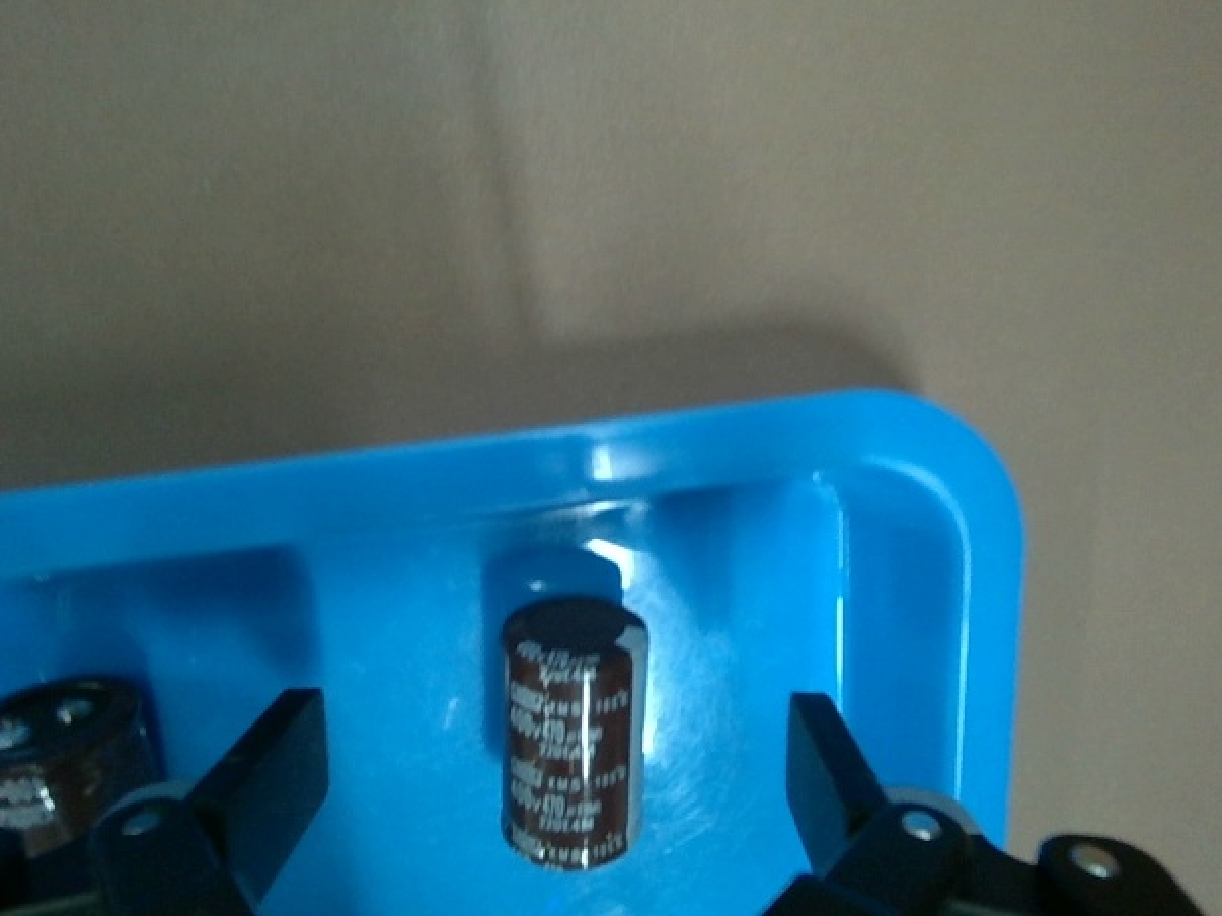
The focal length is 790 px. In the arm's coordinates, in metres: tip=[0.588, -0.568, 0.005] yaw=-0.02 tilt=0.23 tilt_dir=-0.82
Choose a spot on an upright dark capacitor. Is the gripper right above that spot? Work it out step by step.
Upright dark capacitor: pixel (576, 726)
Spot straight below the gripper: (557, 735)
Error right in the picture ~ 0.003 m
Error up in the picture ~ 0.013 m
Picture right, in the arm's axes = (cos(yaw), sin(yaw)) = (cos(-0.02), sin(-0.02)) = (1.000, -0.020)
Picture up, in the arm's axes = (-sin(yaw), cos(yaw)) = (0.020, 1.000)
Move = error right * picture right + error up * picture up = 0.003 * (1.000, -0.020) + 0.013 * (0.020, 1.000) = (0.003, 0.013) m
New position = tip + move = (0.588, -0.568) + (0.003, 0.013) = (0.591, -0.555) m
Distance to move = sqrt(0.003**2 + 0.013**2) = 0.013 m
Lined up (within 0.02 m)? 0.013 < 0.02, so yes
